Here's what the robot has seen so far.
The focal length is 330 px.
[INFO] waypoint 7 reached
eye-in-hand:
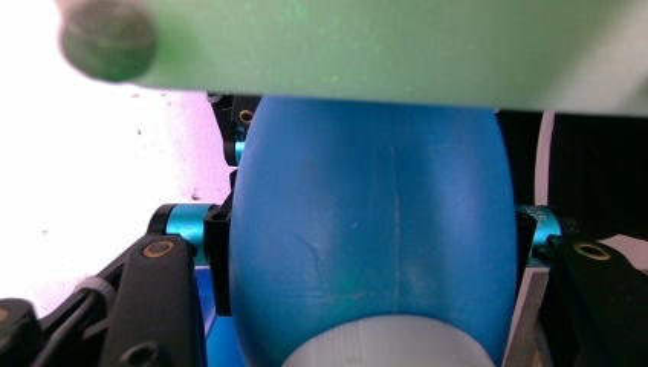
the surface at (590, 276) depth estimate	0.066 metres.
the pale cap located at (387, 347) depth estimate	0.054 metres.
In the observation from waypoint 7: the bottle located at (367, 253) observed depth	0.062 metres.
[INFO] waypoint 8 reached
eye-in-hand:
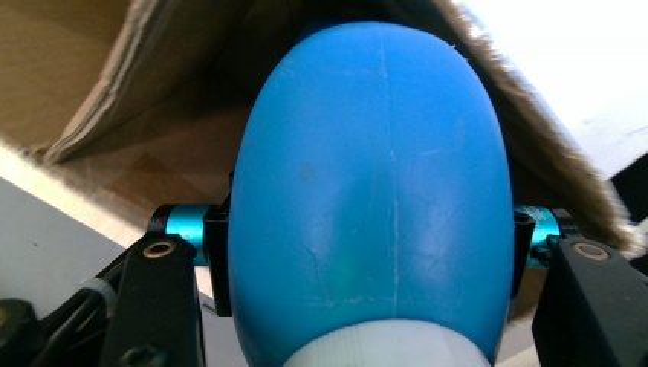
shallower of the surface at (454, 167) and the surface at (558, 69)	The surface at (454, 167).
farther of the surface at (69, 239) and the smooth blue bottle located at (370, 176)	The surface at (69, 239).
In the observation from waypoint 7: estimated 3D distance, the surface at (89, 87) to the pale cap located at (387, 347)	0.320 metres.
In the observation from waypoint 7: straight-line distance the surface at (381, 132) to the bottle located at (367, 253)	0.024 metres.
